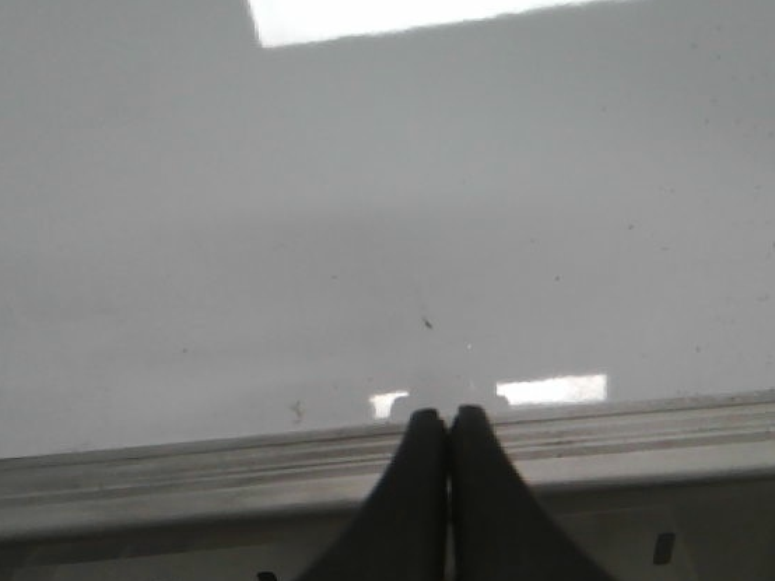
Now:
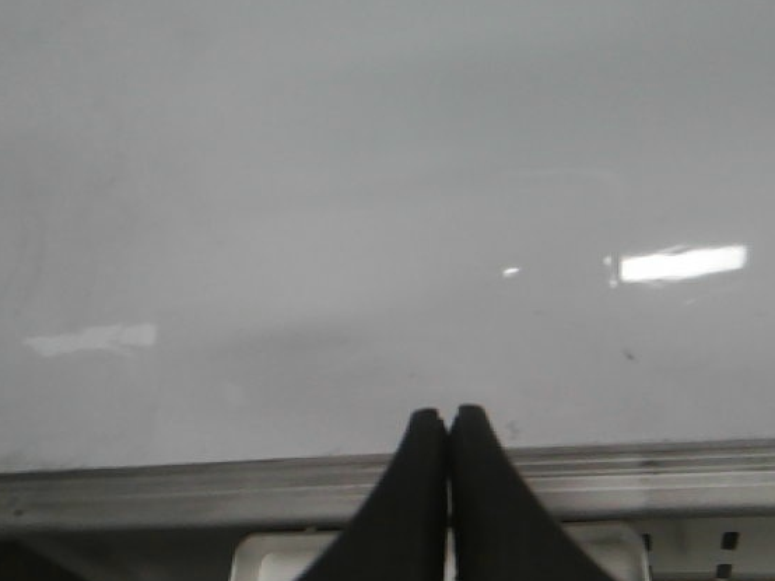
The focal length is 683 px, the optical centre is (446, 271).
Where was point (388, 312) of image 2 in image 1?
[168, 280]
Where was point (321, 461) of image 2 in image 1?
[68, 457]
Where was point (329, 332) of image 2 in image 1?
[96, 302]
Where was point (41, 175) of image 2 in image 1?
out of view
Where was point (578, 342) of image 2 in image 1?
[379, 311]
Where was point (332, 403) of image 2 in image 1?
[90, 387]
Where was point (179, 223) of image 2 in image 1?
out of view
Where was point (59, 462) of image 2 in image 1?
out of view
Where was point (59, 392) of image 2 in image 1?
out of view
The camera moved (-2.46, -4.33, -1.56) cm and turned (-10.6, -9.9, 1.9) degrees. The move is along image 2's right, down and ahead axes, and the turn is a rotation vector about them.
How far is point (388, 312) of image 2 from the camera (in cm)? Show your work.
In image 1: (168, 280)
Lens distortion: small
Without the rotation = (168, 280) rotated by (10.6, 9.9, -1.9) degrees = (294, 162)
Disparity in y = 162 − 312 = -150 px
Pixels from centre = 162 − 271 = -109 px
Depth = (focal length × move down − pixels from centre × move ahead) / disparity = (683 × (-4.33) − (-109) × (-1.56)) / (-150) = (-2957.39 − 170.04) / (-150) = -3127.43 / (-150) = 20.8 cm
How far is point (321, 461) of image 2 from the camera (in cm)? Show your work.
In image 1: (68, 457)
Lens distortion: small
Without the rotation = (68, 457) rotated by (10.6, 9.9, -1.9) degrees = (223, 327)
Disparity in y = 327 − 461 = -134 px
Pixels from centre = 327 − 271 = 56 px
Depth = (focal length × move down − pixels from centre × move ahead) / disparity = (683 × (-4.33) − 56 × (-1.56)) / (-134) = (-2957.39 − (-87.36)) / (-134) = -2870.03 / (-134) = 21.4 cm
